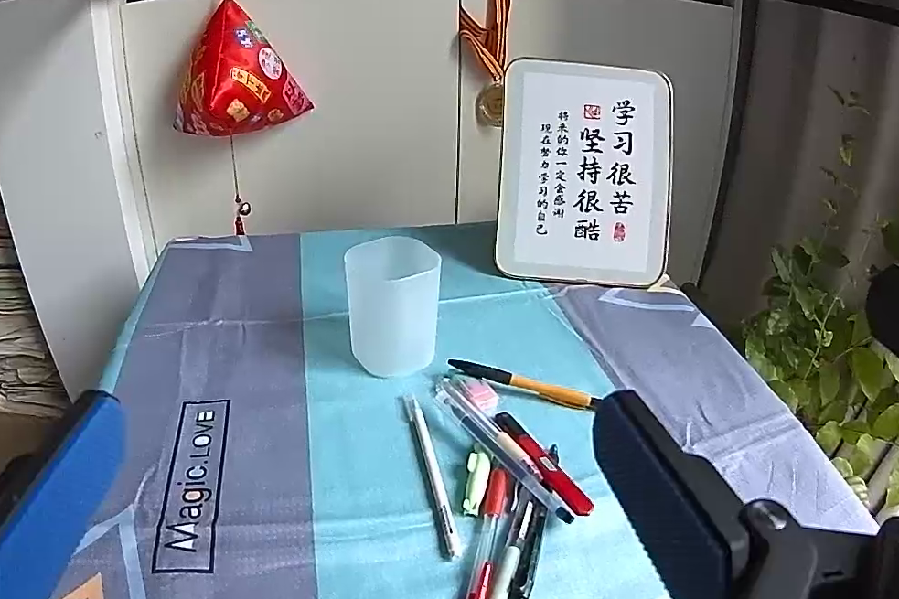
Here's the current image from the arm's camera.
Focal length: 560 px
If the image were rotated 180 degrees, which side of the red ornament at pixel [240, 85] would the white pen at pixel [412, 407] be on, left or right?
left

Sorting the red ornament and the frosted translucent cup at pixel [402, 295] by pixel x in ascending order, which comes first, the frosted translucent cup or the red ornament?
the red ornament

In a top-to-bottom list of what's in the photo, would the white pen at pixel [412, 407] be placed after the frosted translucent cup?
yes

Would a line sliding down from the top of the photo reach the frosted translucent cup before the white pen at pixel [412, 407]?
yes

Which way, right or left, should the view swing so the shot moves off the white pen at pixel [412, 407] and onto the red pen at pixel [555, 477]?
right

